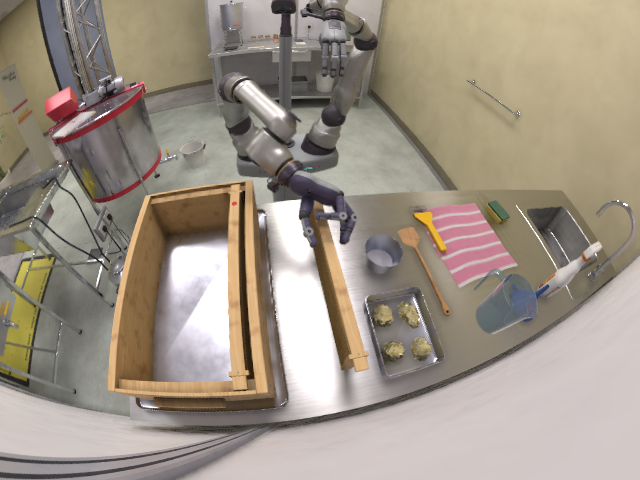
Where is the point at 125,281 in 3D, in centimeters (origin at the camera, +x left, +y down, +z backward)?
(41.2, 8.8, -43.5)

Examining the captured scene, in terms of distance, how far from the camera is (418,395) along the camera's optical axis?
51.7 cm

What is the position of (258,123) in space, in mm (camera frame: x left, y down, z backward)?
(760, -1439, -2915)

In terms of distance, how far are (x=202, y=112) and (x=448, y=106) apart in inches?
124.86

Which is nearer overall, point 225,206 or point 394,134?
point 225,206

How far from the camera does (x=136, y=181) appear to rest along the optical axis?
1499 mm

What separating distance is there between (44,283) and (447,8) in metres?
4.62

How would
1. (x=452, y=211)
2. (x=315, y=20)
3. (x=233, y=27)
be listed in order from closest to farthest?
(x=452, y=211) → (x=233, y=27) → (x=315, y=20)

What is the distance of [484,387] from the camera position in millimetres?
216

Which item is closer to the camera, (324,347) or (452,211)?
(324,347)

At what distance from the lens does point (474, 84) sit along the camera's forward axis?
160.4 centimetres

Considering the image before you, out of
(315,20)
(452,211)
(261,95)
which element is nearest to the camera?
(261,95)

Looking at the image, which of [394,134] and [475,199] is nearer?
[475,199]

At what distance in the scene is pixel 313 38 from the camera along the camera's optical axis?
9.560 ft

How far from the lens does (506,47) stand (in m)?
1.20

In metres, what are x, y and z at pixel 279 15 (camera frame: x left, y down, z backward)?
(0.549, -3.042, -2.546)

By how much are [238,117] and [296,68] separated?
3217 millimetres

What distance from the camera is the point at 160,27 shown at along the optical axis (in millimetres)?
2766

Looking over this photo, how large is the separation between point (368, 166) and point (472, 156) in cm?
102.3

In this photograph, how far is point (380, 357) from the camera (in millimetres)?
506

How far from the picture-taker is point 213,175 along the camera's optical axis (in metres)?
2.26

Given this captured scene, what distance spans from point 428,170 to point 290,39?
2.17m

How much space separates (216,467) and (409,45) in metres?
3.61
